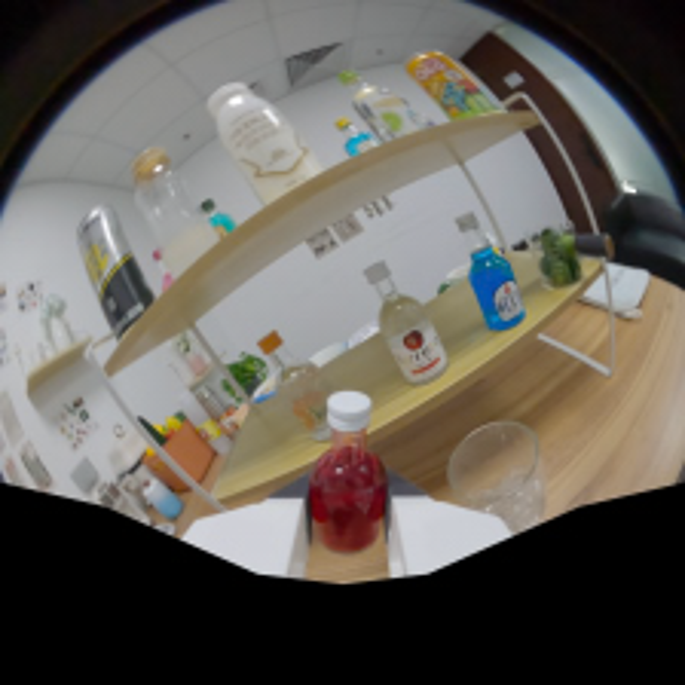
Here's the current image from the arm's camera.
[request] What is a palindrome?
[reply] A palindrome is a word or phrase that reads the same forwards and backwards, such as "level".
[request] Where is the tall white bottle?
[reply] The tall white bottle is on the upper shelf of the rack.
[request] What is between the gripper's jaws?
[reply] A bottle of dark red liquid with a white cap is between the gripper's jaws.
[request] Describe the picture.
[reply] A gripper is at a red bottle with a white cap, in front of a two-tier shelf of assorted bottles and cans, with an empty clear glass on the wooden table nearby.
[request] Straight-line distance, the wooden shelf at (328, 191) to the spot at (191, 451)?
[reply] 0.739 m
